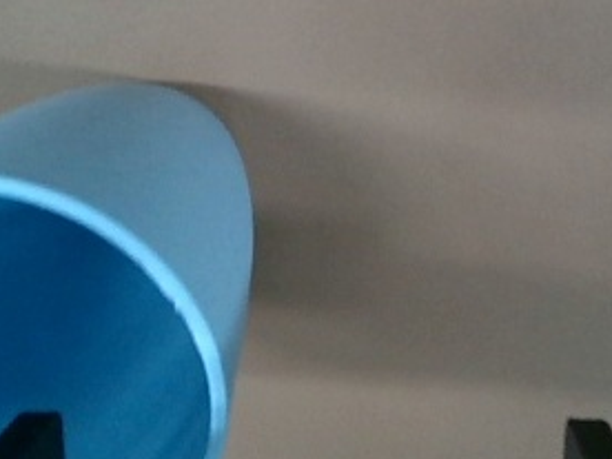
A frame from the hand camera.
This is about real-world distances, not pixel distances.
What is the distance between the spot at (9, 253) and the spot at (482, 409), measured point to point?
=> 143 millimeters
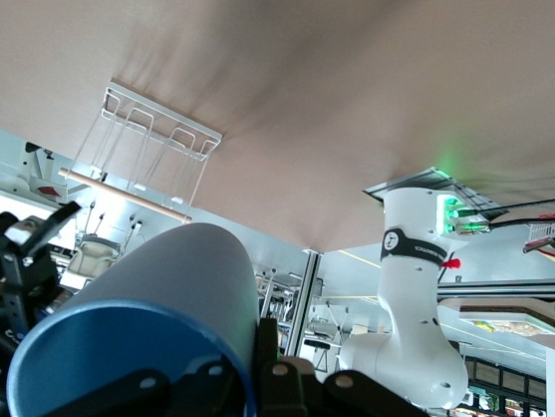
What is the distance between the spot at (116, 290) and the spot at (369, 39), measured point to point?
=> 441 millimeters
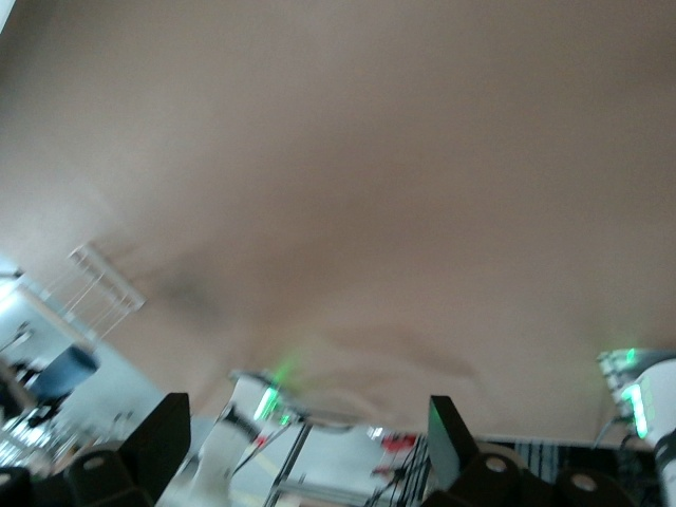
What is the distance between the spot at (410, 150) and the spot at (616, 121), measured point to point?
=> 236 millimeters
